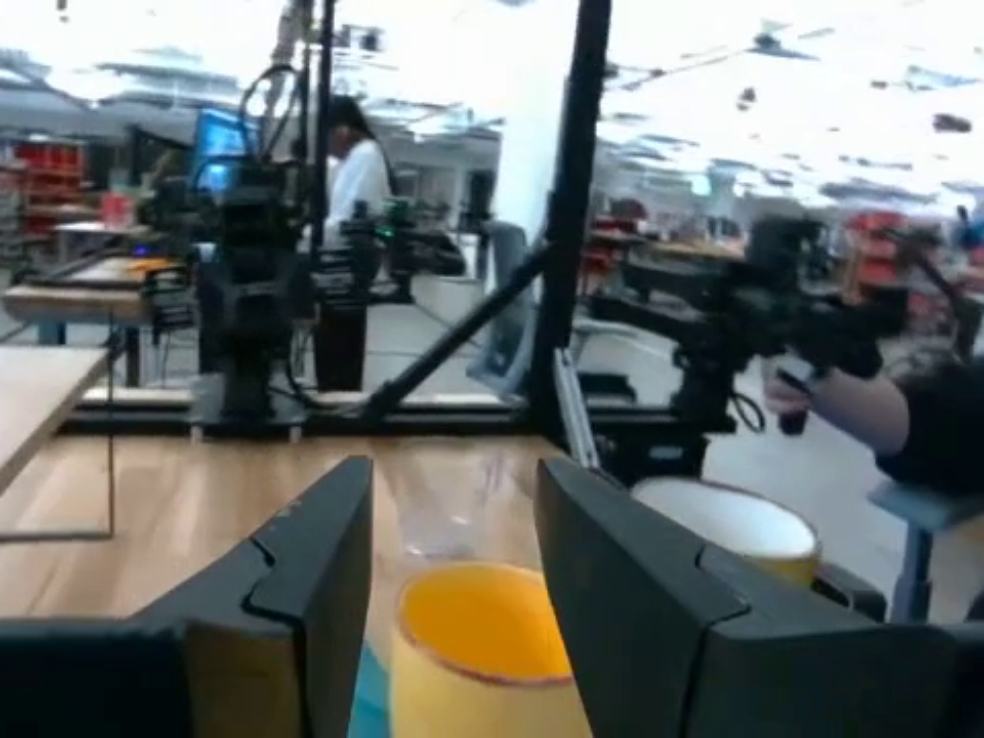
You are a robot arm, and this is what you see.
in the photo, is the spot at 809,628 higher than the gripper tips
no
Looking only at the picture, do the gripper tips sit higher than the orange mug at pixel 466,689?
yes
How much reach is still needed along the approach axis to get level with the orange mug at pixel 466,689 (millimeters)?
92 mm
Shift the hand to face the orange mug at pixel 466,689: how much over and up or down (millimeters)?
right: 12 mm, then down: 136 mm
